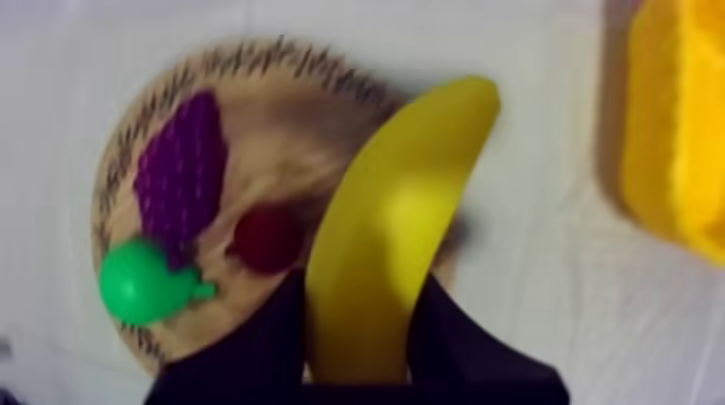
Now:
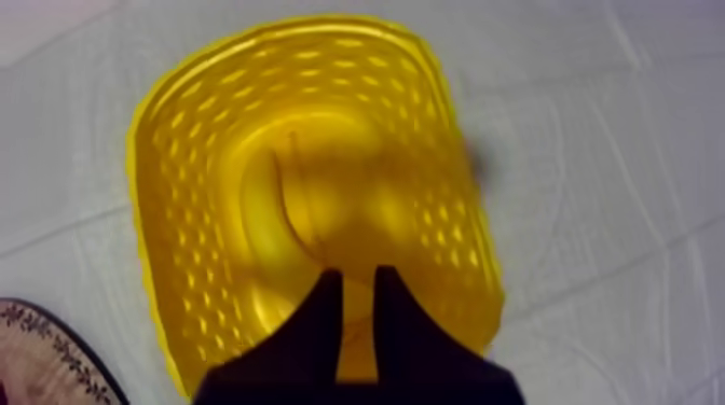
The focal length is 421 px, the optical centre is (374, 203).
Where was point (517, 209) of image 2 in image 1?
out of view
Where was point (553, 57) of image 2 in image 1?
out of view
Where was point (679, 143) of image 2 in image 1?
out of view
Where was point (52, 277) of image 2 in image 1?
[397, 45]
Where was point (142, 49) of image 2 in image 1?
out of view
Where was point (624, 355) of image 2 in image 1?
out of view
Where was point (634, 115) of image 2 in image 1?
out of view
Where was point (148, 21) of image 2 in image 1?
out of view
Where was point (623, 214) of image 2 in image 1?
out of view
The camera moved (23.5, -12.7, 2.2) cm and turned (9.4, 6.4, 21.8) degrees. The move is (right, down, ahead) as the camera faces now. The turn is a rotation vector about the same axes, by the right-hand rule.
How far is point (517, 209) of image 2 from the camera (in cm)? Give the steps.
In image 1: out of view, so can't triangulate
Depth: about 31.6 cm
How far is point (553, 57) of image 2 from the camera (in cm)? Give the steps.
In image 1: out of view, so can't triangulate
Depth: about 33.5 cm
